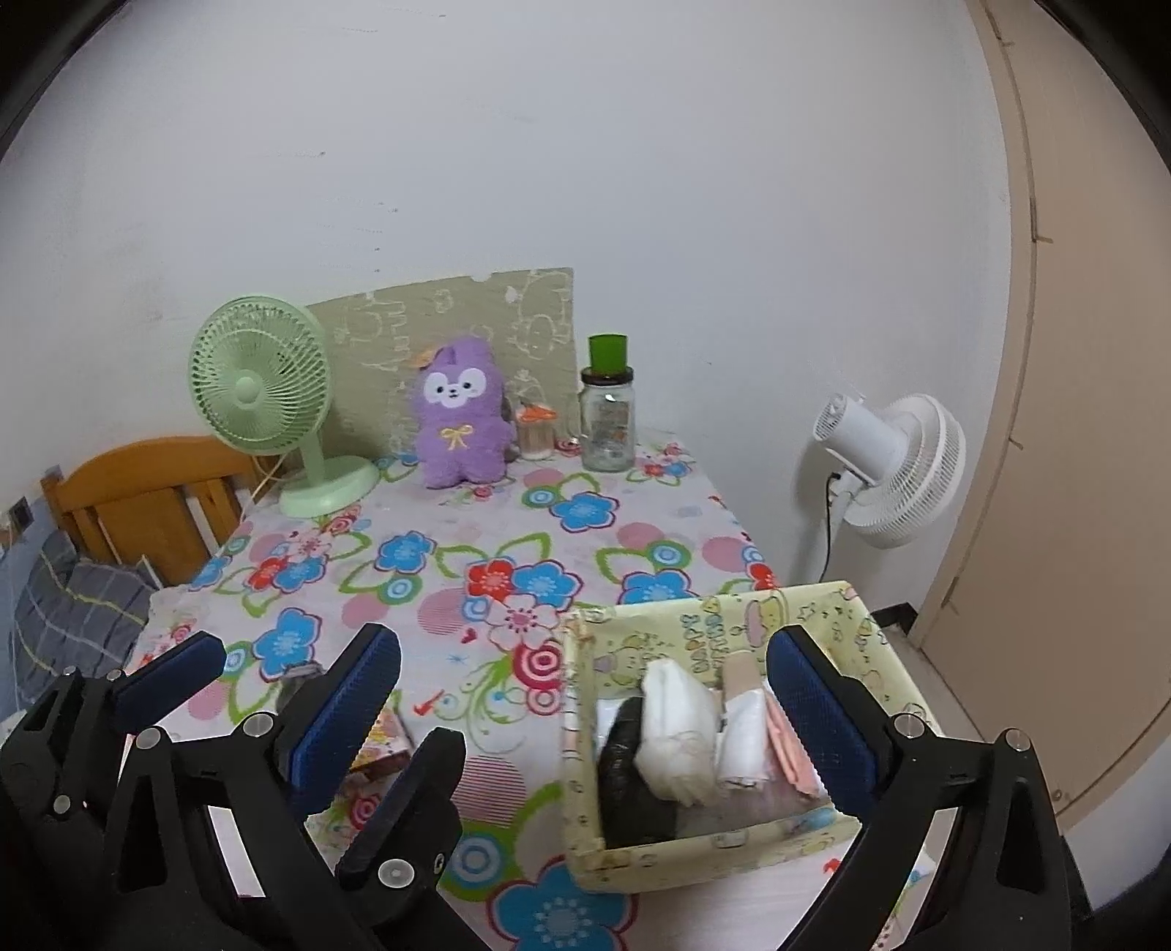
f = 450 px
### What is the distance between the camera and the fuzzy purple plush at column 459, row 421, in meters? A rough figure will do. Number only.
0.60

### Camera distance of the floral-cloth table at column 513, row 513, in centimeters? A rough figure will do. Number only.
56

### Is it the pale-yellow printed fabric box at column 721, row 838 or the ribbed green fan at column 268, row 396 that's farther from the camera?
ribbed green fan

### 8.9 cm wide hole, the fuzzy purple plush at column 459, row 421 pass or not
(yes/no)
No

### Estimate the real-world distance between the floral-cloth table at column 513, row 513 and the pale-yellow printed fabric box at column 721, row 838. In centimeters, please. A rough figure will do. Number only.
46

